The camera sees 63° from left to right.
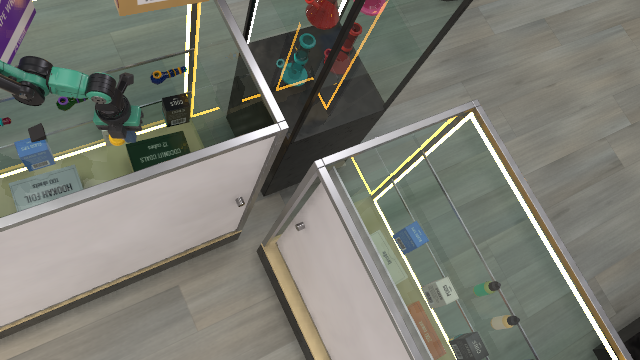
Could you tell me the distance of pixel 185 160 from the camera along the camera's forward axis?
1.050 m

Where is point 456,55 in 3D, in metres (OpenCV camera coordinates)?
(0.690, -0.630, 2.649)

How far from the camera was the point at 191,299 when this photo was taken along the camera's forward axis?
1918 millimetres

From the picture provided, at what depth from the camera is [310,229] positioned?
1.529m

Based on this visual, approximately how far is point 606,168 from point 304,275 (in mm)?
1786

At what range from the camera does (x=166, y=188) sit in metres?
1.150

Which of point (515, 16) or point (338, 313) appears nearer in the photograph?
point (338, 313)

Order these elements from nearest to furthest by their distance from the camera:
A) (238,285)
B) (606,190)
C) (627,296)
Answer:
(238,285)
(627,296)
(606,190)

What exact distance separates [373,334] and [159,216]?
633mm

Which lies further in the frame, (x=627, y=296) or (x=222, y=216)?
(x=627, y=296)

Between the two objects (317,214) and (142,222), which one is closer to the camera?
(142,222)

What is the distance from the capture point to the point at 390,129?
239.4 cm

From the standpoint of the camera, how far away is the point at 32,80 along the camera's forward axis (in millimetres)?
802

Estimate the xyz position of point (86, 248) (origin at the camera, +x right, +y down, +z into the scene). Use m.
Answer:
(-0.571, 0.167, 1.280)

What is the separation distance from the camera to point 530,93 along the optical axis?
8.816ft

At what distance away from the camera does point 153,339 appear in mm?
1839

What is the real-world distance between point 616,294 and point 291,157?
5.528 ft

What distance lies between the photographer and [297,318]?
185.3 centimetres

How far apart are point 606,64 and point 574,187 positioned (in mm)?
841

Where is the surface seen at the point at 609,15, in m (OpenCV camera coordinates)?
(1.688, -0.959, 3.053)

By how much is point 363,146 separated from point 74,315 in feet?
4.025

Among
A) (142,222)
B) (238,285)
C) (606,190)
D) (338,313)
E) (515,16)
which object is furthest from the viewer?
(515,16)

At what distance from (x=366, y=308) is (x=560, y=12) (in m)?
2.389
